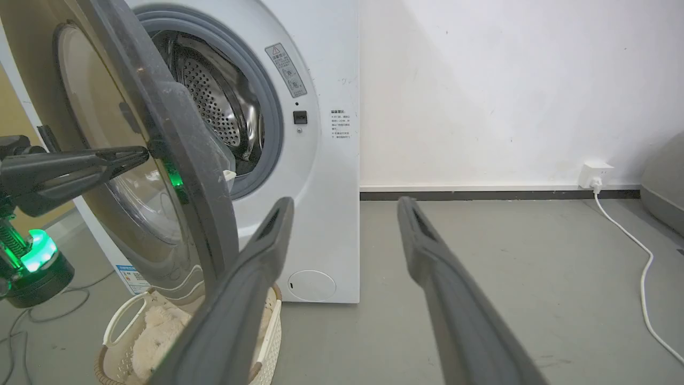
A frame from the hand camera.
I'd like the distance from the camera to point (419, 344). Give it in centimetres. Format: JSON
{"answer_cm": 58.1}
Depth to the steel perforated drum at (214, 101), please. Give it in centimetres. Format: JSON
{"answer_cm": 81.9}
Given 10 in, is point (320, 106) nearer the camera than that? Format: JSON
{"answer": false}
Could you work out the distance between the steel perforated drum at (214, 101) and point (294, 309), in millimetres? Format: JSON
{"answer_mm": 666}
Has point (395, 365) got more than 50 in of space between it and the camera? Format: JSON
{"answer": false}
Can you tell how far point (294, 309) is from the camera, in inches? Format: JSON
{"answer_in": 26.3}
